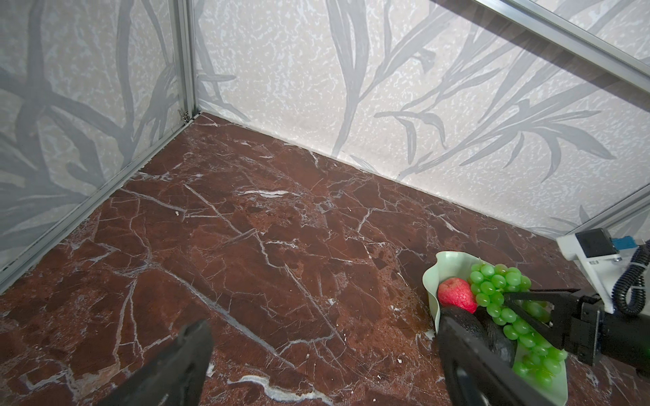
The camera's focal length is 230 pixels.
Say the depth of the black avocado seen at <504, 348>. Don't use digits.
thirteen inches
